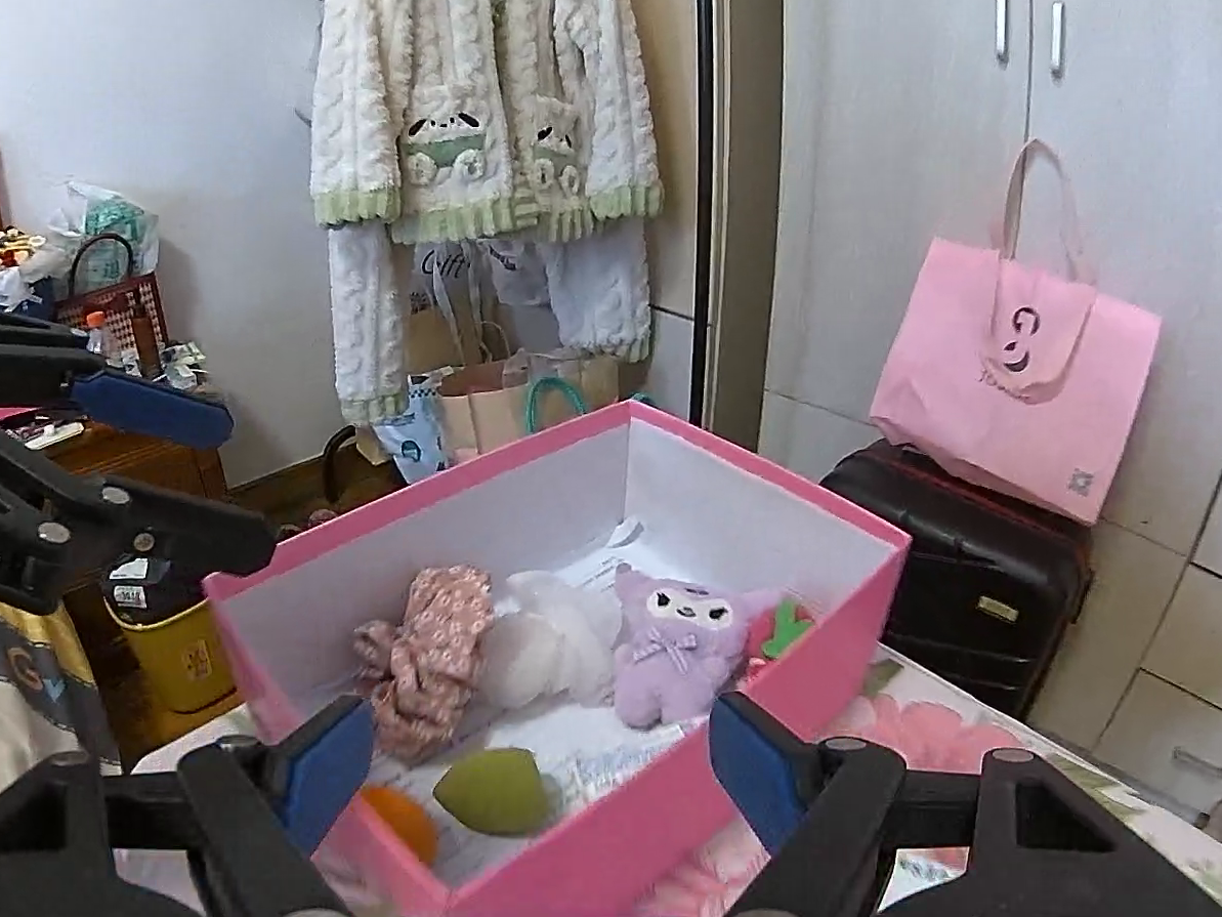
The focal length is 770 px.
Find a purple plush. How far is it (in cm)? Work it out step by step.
Pixel: (678, 654)
Opposite edges: (620, 643), (731, 674)
Size in the image = √((731 - 620)² + (674 - 643)²) = 115 px
Physical size ≈ 6.2 cm
Distance = focal length × physical size / size in the image = 770 × 6.2 / 115 = 41.5 cm
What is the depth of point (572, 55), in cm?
101.8
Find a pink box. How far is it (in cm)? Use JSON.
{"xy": [741, 525], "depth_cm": 43.9}
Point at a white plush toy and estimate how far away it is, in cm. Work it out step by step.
Pixel: (552, 644)
Opposite edges: (543, 694), (559, 580)
Size in the image = √((559 - 543)² + (694 - 580)²) = 115 px
Physical size ≈ 6.3 cm
Distance = focal length × physical size / size in the image = 770 × 6.3 / 115 = 42.2 cm
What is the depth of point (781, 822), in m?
0.10
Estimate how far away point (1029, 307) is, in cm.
71.6
